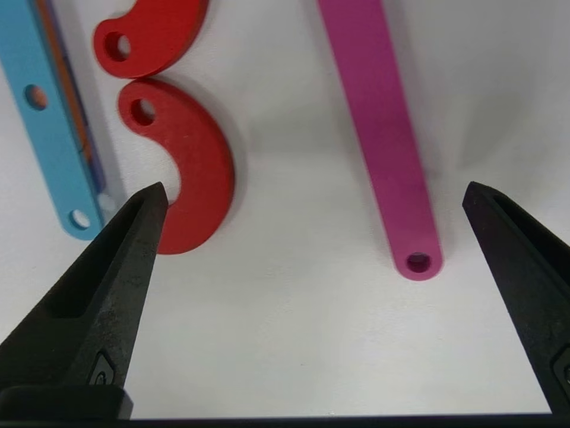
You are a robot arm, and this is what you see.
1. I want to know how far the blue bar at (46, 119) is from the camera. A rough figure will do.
143 mm
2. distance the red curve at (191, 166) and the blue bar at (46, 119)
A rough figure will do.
57 mm
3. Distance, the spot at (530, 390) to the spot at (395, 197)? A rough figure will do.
111 mm
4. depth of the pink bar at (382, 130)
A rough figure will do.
125 mm
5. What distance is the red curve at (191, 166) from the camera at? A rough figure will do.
143 mm
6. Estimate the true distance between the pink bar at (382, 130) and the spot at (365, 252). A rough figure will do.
50 mm
